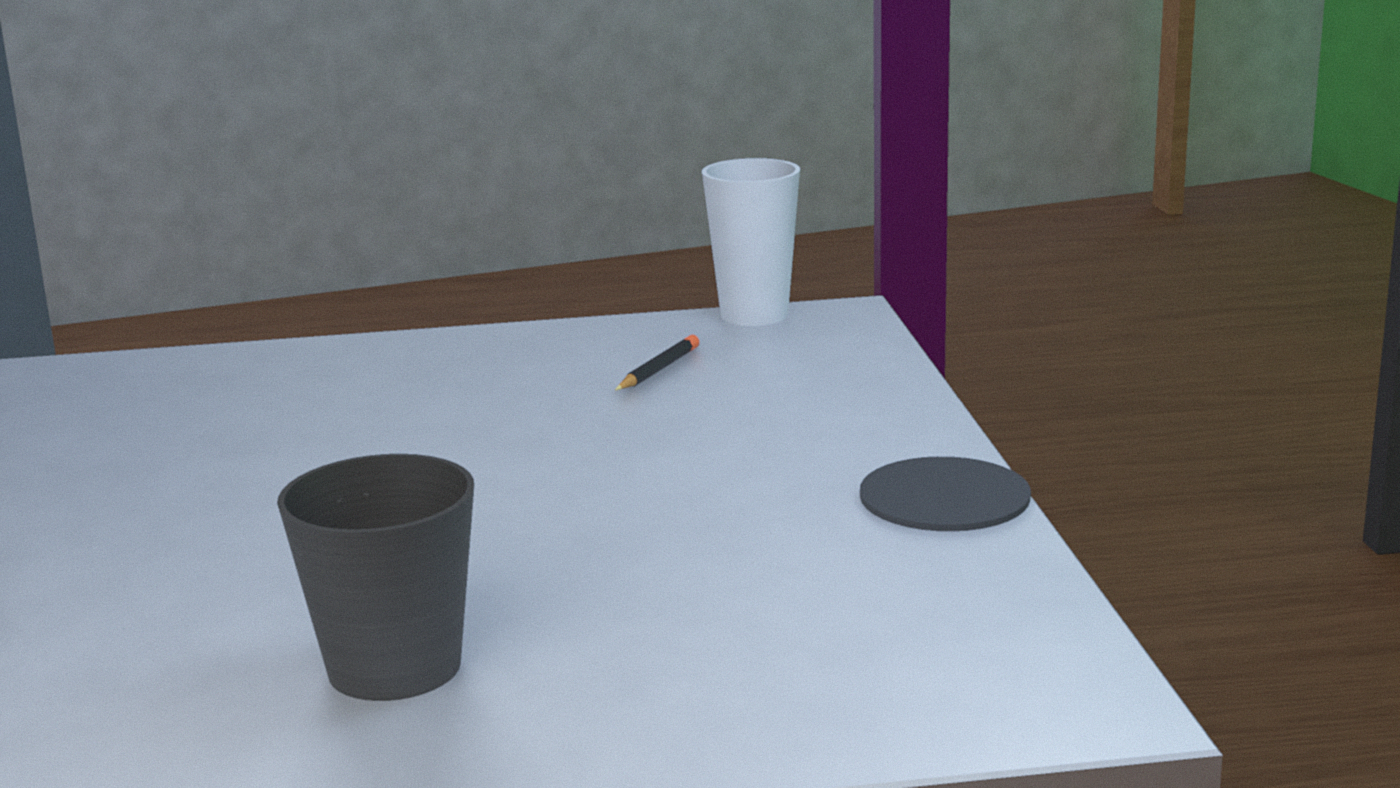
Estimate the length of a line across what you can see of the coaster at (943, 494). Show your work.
Real span ≈ 9.1 cm
Endpoints: (860, 494), (1030, 494)
Apparent span = 1030 - 860 = 170 px
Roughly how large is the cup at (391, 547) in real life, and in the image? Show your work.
Real span ≈ 11.2 cm
Endpoints: (365, 456), (433, 689)
Apparent span = √((433 - 365)² + (689 - 456)²) = 243 px
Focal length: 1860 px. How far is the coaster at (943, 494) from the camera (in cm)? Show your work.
Depth = focal length · real span / apparent span = 1860 · 9.1 / 170 = 99.6 cm
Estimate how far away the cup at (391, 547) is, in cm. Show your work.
Depth = focal length · real span / apparent span = 1860 · 11.2 / 243 = 85.7 cm
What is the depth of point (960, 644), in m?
0.850
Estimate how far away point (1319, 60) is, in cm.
445.0
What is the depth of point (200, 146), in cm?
370.7
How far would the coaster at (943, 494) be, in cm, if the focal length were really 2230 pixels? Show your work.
Depth = focal length · real span / apparent span = 2230 · 9.1 / 170 = 119.4 cm
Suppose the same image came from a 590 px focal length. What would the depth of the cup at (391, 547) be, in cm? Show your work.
Depth = focal length · real span / apparent span = 590 · 11.2 / 243 = 27.2 cm
